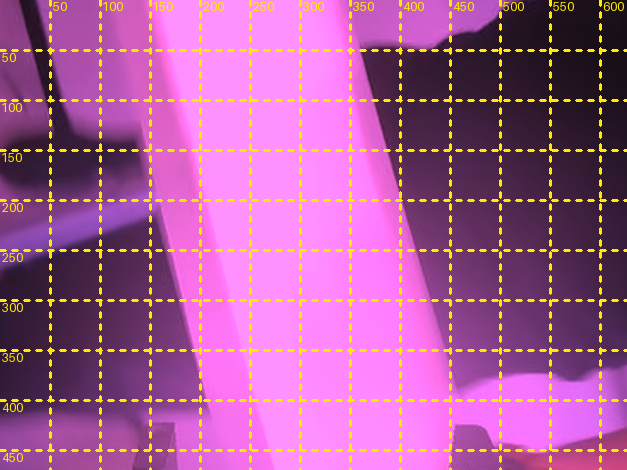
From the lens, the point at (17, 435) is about 3.8 feet away.
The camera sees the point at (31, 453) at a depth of 3.9 feet.
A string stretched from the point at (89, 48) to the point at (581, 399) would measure 4.0 feet.
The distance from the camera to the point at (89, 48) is 4.7 feet.
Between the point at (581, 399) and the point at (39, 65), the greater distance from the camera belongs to the point at (39, 65).
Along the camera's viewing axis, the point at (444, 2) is 4.0 feet out.
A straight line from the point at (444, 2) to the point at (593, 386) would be 2.4 feet long.
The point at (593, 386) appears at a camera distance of 4.0 feet.
